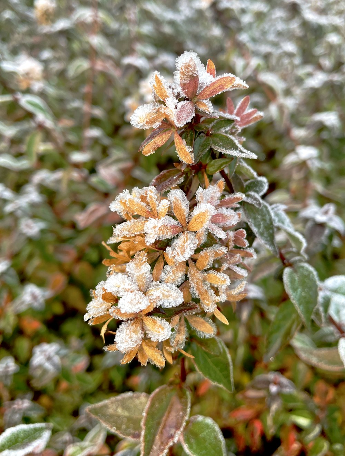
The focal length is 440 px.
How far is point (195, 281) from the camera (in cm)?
11.8
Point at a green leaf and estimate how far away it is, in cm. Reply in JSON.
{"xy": [302, 289], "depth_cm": 14.9}
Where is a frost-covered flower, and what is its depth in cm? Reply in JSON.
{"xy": [177, 107], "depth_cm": 11.7}
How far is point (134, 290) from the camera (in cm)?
11.5
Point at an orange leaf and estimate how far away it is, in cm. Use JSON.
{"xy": [216, 87], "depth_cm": 11.7}
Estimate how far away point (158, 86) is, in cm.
11.5
